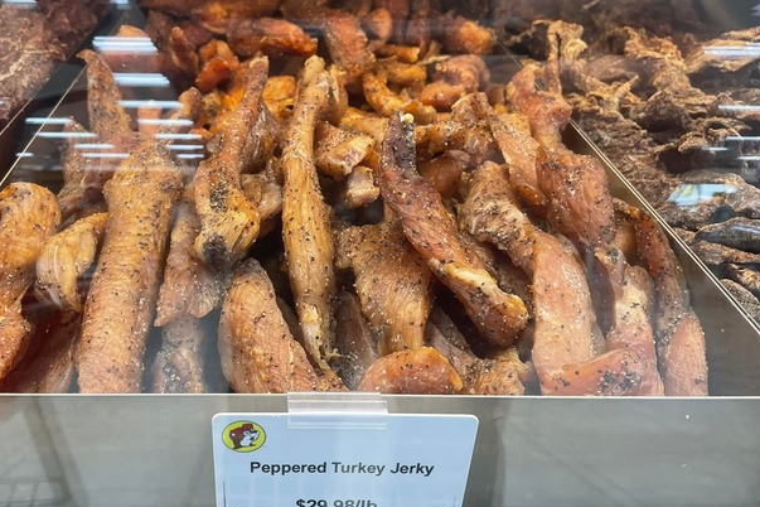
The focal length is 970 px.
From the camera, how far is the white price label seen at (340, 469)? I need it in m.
0.390 meters

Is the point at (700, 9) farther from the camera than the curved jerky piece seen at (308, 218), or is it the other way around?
The point at (700, 9)

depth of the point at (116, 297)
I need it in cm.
43.6 centimeters

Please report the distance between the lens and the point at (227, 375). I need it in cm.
42.5 centimeters

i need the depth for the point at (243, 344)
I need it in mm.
421 millimeters

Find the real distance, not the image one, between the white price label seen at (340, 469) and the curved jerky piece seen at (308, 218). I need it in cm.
12.9 centimeters

